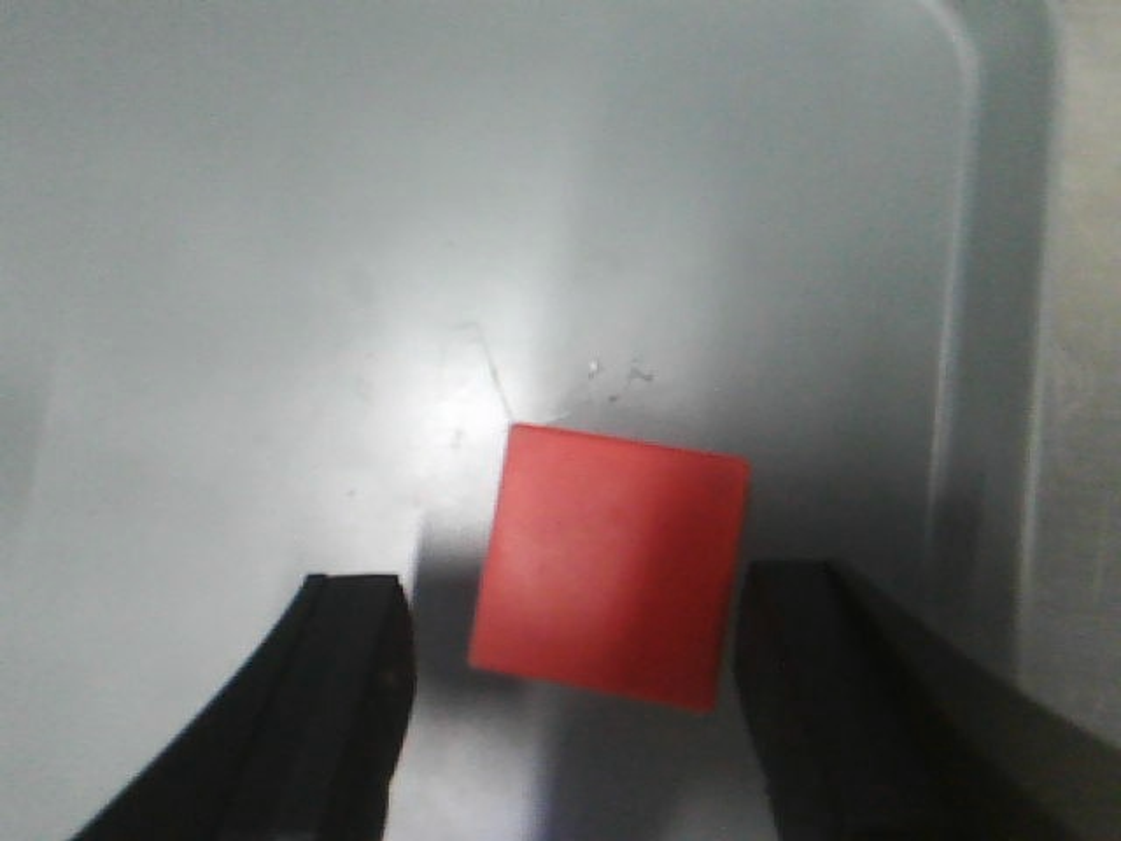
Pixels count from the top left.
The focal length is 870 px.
Can you tell whether the red block is broader than 8.1 cm? Yes or no?
Answer: no
What's the distance to the red block from the camera position? (in centimeters) No need to be exact.
Answer: 12
